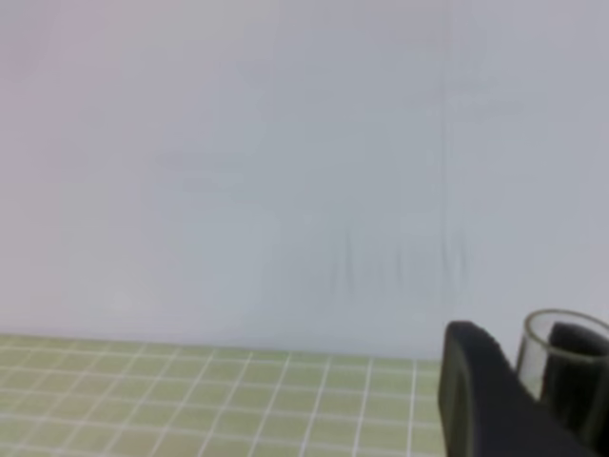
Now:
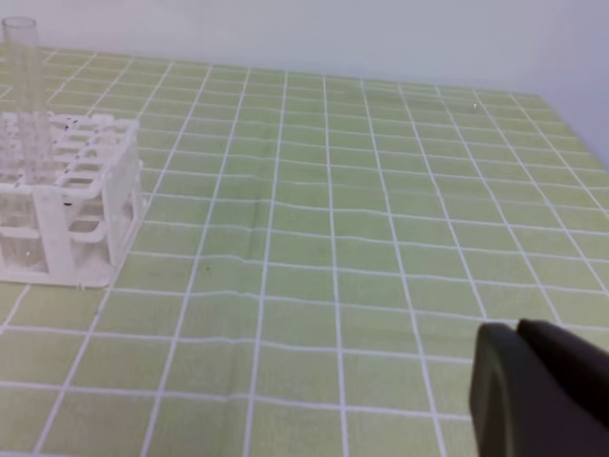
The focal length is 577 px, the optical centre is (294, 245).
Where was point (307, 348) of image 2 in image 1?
out of view
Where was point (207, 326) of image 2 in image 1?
out of view
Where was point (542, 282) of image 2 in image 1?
out of view
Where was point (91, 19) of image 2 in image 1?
[326, 323]
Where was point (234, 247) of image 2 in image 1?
out of view
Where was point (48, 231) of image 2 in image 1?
out of view
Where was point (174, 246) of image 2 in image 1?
out of view
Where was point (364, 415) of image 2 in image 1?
out of view
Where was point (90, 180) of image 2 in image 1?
out of view
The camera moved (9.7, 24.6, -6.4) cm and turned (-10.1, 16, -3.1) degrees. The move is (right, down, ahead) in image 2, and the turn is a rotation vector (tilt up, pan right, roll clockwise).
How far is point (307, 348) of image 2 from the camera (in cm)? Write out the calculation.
Same point in image 1: out of view, so can't triangulate
Depth ≈ 32.7 cm
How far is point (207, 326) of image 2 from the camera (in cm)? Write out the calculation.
Same point in image 1: out of view, so can't triangulate
Depth ≈ 33.5 cm
